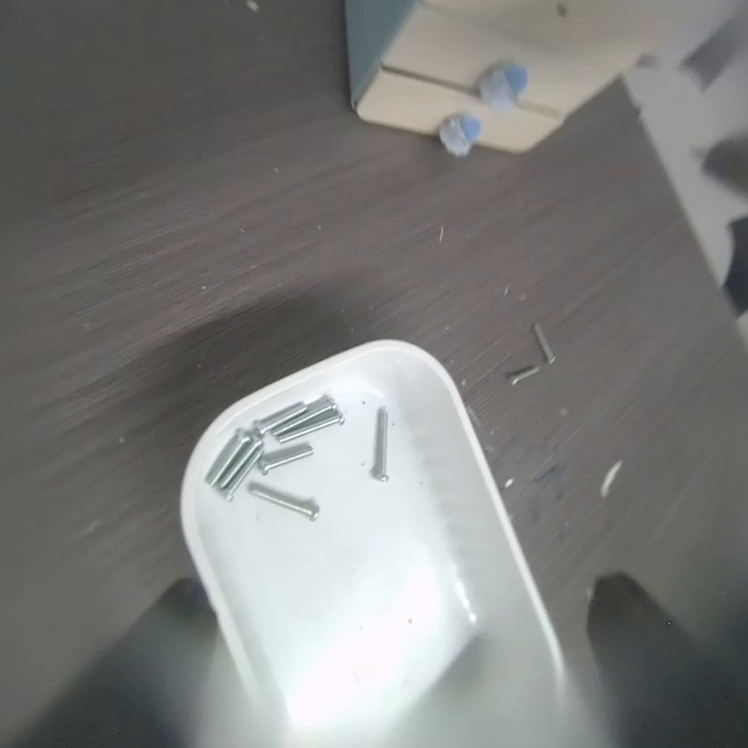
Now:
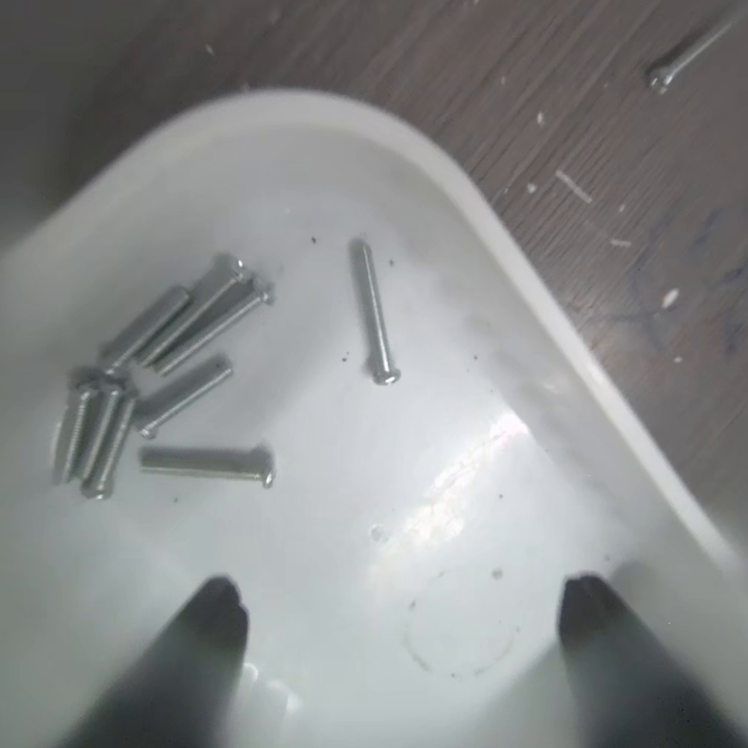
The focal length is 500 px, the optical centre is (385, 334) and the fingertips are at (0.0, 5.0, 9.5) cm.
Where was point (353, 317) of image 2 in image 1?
[371, 444]
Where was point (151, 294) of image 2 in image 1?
[288, 402]
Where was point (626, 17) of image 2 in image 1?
[501, 352]
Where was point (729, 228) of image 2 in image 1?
[536, 456]
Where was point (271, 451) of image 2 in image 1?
[317, 502]
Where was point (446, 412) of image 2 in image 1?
[404, 506]
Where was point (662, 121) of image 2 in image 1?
[511, 399]
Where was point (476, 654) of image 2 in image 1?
[389, 679]
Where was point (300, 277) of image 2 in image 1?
[353, 418]
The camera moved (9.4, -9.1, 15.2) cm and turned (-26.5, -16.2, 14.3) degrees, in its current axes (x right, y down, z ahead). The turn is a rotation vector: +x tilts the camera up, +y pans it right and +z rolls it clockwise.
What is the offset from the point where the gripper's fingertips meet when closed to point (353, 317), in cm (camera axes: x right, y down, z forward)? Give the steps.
In image 1: (371, 444)
Lens distortion: small
Corrected for the turn = (371, 444) rotated by (26.5, 16.2, -14.3) degrees = (516, 190)
Shift in x = 516 - 353 = 163 px
Pixels from centre = 516 - 385 = 131 px
Depth = (focal length * move right - pixels from centre * move ahead) / shift = (500 * 9.4 - 131 * 15.2) / 163 = (4700 - 1991.2) / 163 = 2708.8 / 163 = 16.6 cm
Right of the camera = (x - centre x) * depth / focal length = (353 - 385) * 16.6 / 500 = -1.1 cm
Down from the camera = (y - centre y) * depth / focal length = (317 - 334) * 16.6 / 500 = -0.6 cm
From the fingertips = (right, down, depth) - fingertips = (-1.1, -0.6, 16.6) - (0.0, 5.0, 9.5) = (-1.1, -5.6, 7.1) cm
Would closing now pinch that exact spot? no
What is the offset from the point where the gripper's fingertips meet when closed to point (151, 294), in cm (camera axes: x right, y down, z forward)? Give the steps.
In image 1: (288, 402)
Lens distortion: small
Corrected for the turn = (288, 402) rotated by (26.5, 16.2, -14.3) degrees = (421, 170)
Shift in x = 421 - 151 = 270 px
Pixels from centre = 421 - 385 = 36 px
Depth = (focal length * move right - pixels from centre * move ahead) / shift = (500 * 9.4 - 36 * 15.2) / 270 = (4700 - 547.2) / 270 = 4152.8 / 270 = 15.4 cm
Right of the camera = (x - centre x) * depth / focal length = (151 - 385) * 15.4 / 500 = -7.2 cm
Down from the camera = (y - centre y) * depth / focal length = (294 - 334) * 15.4 / 500 = -1.2 cm
From the fingertips = (right, down, depth) - fingertips = (-7.2, -1.2, 15.4) - (0.0, 5.0, 9.5) = (-7.2, -6.2, 5.9) cm
Would closing now pinch that exact spot? no
